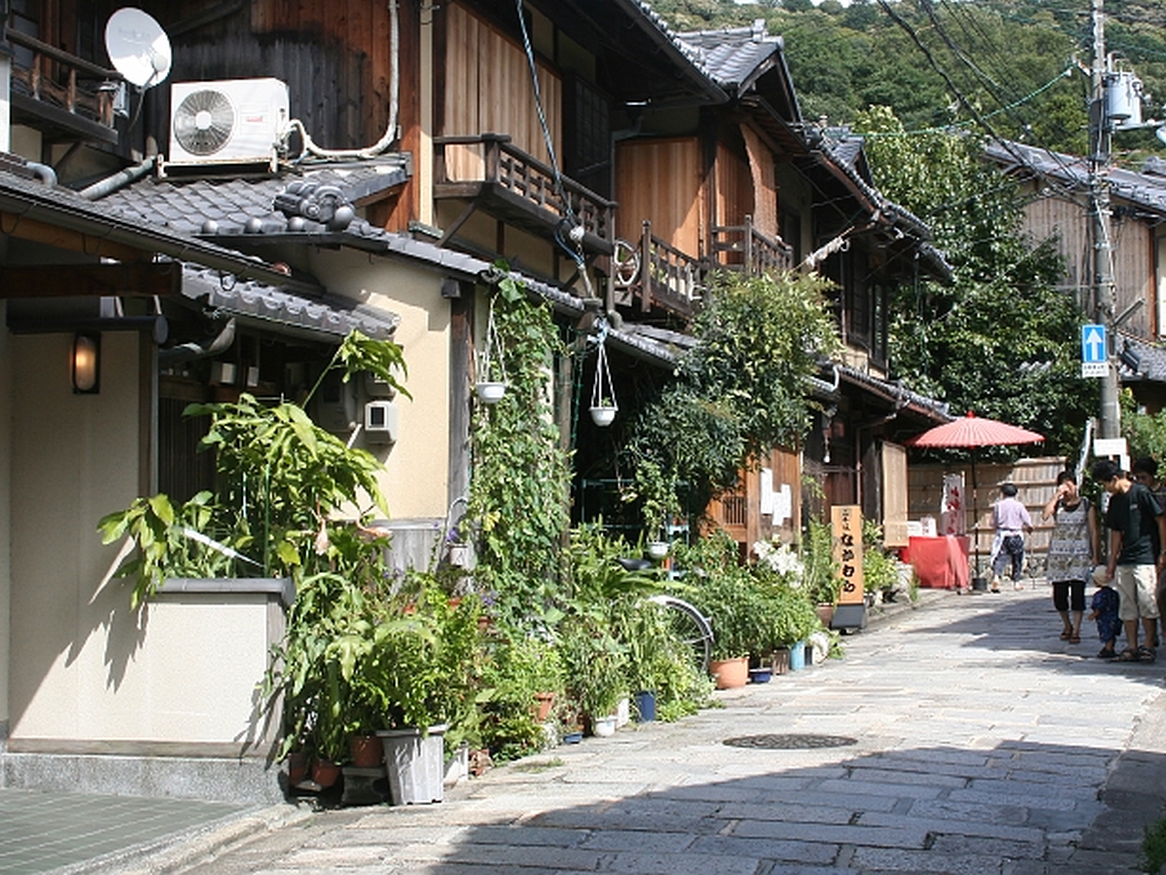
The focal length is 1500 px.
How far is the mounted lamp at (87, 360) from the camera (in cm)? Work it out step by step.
Opposite edges: (86, 333), (85, 393)
Real size ≈ 37.4 cm
Size in the image = √((86 − 85)² + (393 − 333)²) = 60 px
Depth = focal length × real size / size in the image = 1500 × 37.4 / 60 = 935.0 cm
